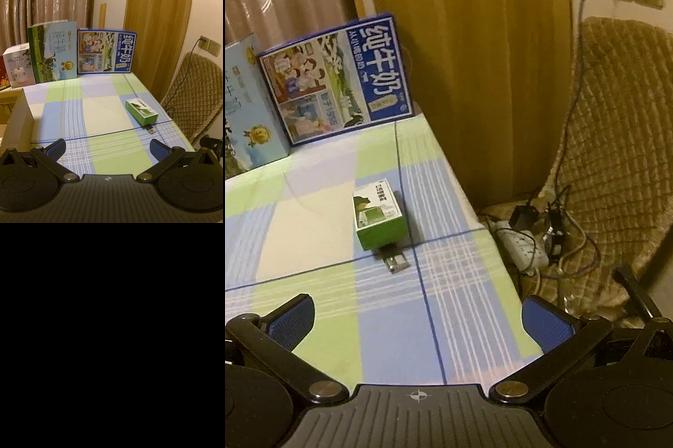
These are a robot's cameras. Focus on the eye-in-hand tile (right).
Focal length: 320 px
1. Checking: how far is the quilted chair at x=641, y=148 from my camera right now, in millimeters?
Approx. 554 mm.
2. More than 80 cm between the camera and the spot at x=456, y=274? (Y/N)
N.
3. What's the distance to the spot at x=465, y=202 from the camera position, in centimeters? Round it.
Approx. 44 cm.
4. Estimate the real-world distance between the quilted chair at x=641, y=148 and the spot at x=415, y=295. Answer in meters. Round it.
Approx. 0.54 m.
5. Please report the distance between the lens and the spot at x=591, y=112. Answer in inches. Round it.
Approx. 27 in.
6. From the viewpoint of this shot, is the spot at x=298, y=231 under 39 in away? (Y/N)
Y.
